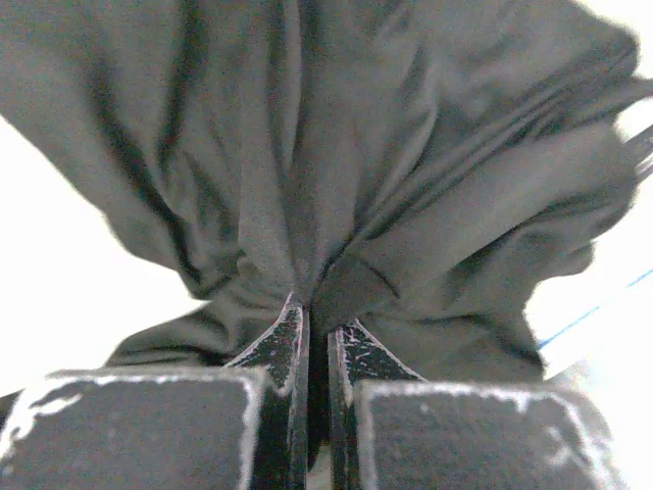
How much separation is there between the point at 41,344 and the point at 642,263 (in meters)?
0.358

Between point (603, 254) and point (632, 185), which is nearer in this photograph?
point (632, 185)

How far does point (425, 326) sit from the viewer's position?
0.199 metres

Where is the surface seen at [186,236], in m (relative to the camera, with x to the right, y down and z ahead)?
(-0.066, -0.005, 0.189)

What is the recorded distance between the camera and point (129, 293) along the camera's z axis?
7.91 inches

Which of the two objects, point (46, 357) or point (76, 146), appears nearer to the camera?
point (76, 146)

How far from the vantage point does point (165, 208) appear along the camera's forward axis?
0.185 meters

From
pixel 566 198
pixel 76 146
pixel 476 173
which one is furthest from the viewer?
pixel 566 198

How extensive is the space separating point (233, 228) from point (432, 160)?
3.92 inches

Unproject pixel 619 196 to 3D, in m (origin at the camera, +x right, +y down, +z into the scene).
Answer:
(0.164, -0.029, 0.220)

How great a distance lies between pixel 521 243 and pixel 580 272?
0.207 feet

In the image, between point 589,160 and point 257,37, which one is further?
point 589,160

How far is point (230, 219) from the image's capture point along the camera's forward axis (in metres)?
0.187

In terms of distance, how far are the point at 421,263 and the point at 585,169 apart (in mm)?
104

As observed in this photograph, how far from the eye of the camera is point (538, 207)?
204 millimetres

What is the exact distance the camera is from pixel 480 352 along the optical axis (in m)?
0.217

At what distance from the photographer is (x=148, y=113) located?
172mm

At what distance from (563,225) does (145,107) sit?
21.6 cm

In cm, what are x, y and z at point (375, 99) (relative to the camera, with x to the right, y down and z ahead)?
(2.4, -6.9, 18.5)

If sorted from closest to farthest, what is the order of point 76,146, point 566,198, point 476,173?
point 76,146 < point 476,173 < point 566,198

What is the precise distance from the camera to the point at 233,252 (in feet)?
0.618

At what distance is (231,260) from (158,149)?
0.059 meters

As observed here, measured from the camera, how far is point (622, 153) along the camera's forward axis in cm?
21.2
